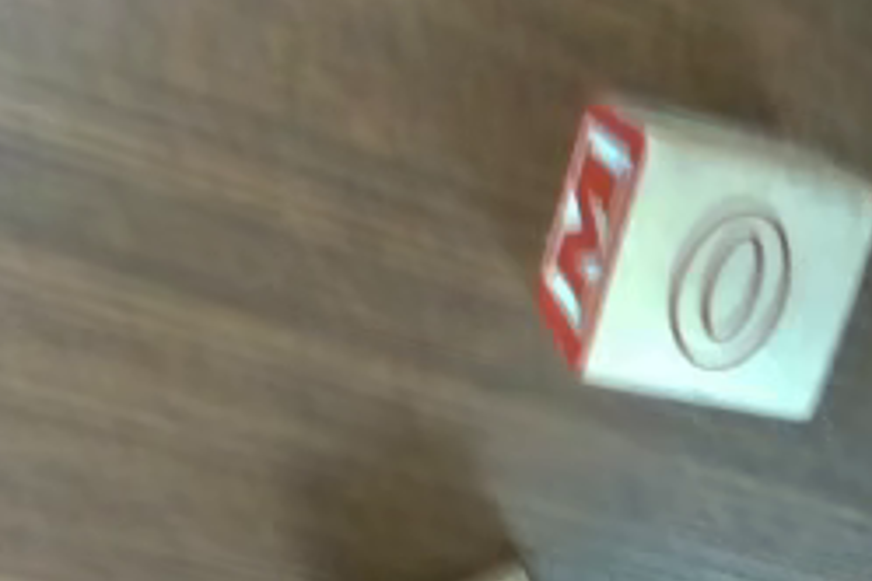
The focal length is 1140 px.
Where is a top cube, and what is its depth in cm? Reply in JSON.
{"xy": [712, 239], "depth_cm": 12.8}
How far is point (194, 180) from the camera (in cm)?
14.8
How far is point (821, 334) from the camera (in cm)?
13.2
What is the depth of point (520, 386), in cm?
16.4
